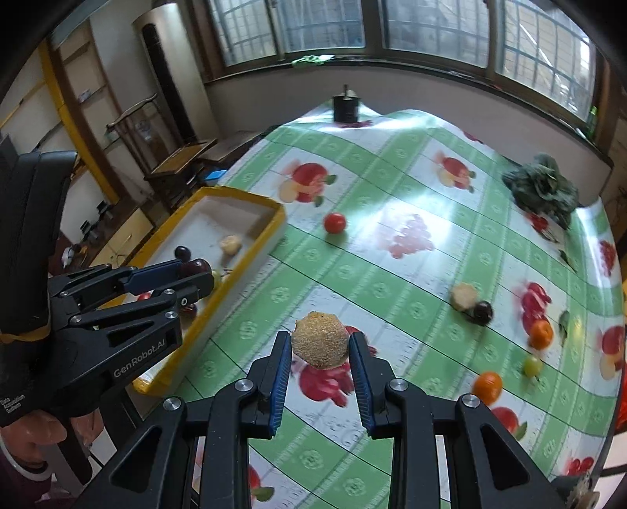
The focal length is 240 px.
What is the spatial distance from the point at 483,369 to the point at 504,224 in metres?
0.250

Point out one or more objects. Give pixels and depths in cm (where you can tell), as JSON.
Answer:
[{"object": "tray", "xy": [251, 250], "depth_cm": 27.4}, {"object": "dark grape", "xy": [483, 311], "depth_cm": 21.7}, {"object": "red tomato", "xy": [334, 222], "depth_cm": 31.6}, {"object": "black pot", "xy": [346, 107], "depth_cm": 40.7}, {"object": "leafy green vegetable", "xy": [543, 187]}, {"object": "rough tan fruit", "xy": [320, 345], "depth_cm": 11.6}]

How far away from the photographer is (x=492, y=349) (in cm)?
21.2

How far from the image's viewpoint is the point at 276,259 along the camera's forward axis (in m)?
0.322

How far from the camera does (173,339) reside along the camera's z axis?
0.105 metres

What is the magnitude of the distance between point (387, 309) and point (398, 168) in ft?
0.852

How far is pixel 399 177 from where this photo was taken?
14.50 inches

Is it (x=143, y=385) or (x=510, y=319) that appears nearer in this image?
(x=143, y=385)

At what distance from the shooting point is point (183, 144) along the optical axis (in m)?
1.428

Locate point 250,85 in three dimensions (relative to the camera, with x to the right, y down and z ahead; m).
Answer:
(-0.450, -1.329, 1.233)

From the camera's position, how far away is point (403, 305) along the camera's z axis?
0.260m

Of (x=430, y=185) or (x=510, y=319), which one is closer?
(x=510, y=319)

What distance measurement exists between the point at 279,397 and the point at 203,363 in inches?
8.46

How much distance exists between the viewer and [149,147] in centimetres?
120.8

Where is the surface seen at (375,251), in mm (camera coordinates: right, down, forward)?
(78, -34, 306)

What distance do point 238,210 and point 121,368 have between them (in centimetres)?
33.2

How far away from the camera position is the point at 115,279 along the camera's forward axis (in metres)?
0.131

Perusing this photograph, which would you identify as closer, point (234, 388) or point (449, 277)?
point (234, 388)
